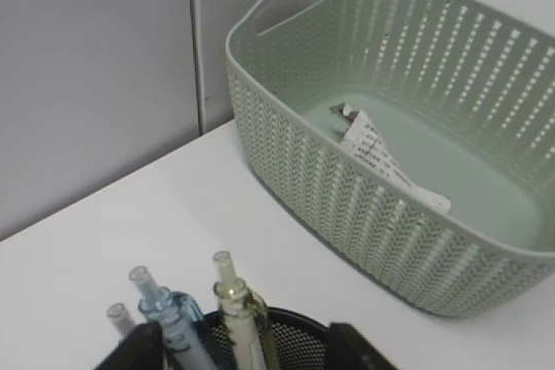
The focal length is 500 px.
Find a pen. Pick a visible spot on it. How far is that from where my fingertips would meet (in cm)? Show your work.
Where the fingertips would meet: at (240, 357), depth ≈ 12.0 cm
Pen: at (244, 309), depth ≈ 15.3 cm
Forward = object depth - fingertip depth = 15.3 - 12.0 = 3.3 cm
Right of the fingertips ≈ 0.2 cm
Down from the fingertips ≈ -0.6 cm
Total distance = √(forward² + right² + down²) = √(3.3² + 0.2² + (-0.6)²) = 3.4 cm
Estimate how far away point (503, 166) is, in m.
0.327
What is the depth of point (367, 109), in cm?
37.5
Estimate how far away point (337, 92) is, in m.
0.379
